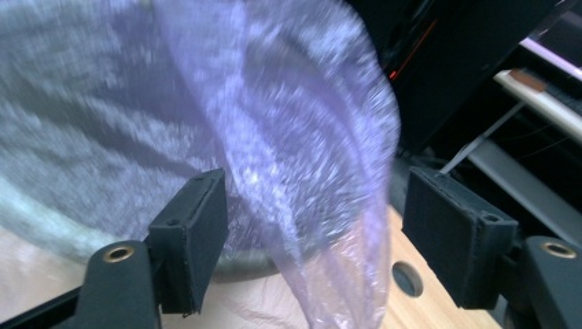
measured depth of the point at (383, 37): 58.1 inches
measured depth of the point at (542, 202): 62.2 inches
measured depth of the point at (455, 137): 71.3 inches
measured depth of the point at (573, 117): 47.0 inches
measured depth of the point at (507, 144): 66.0 inches
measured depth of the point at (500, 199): 72.6 inches
